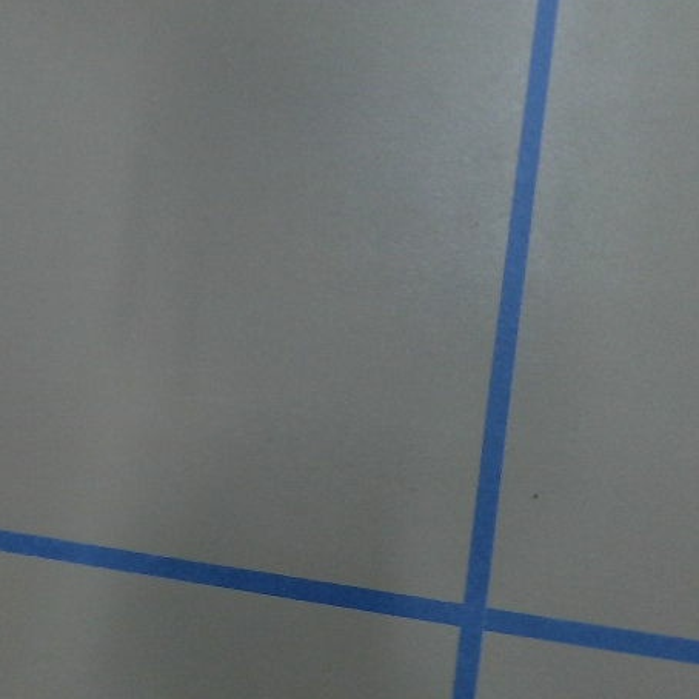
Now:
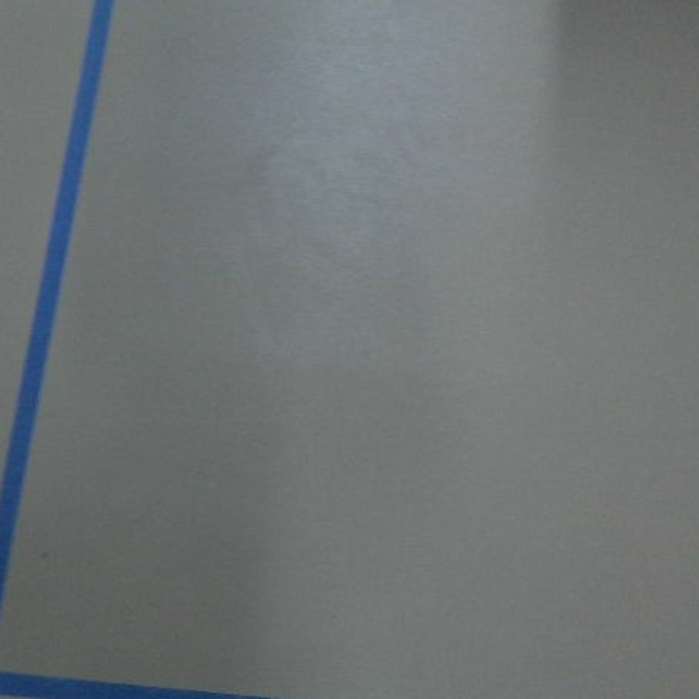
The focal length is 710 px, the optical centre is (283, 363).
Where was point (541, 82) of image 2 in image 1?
out of view
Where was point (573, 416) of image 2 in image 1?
out of view
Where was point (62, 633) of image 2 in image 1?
[559, 574]
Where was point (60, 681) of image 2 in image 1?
[561, 622]
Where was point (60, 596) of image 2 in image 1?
[555, 537]
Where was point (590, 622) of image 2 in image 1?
out of view
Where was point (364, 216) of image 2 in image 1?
out of view
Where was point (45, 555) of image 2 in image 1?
[537, 495]
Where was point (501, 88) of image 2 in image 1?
out of view
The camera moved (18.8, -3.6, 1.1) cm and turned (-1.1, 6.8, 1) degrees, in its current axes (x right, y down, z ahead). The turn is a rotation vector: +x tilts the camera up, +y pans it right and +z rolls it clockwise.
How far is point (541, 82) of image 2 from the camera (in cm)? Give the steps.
Same point in image 1: out of view, so can't triangulate
Depth by eye ~ 36.6 cm
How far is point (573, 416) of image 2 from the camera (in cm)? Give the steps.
Same point in image 1: out of view, so can't triangulate
Depth by eye ~ 34.2 cm
